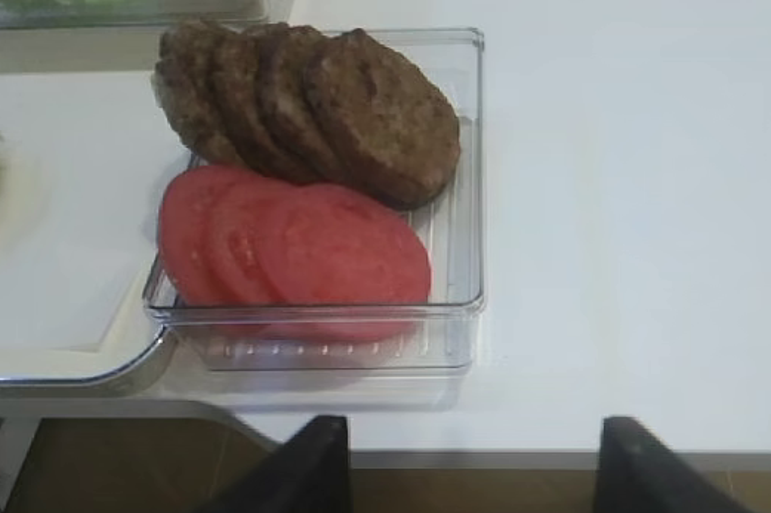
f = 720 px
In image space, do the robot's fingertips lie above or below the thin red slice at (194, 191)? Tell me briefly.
The robot's fingertips appear below the thin red slice at (194, 191) in the picture.
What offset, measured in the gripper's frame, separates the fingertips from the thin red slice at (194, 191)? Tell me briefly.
Travel 115 mm to the left, 7 mm up and 196 mm forward.
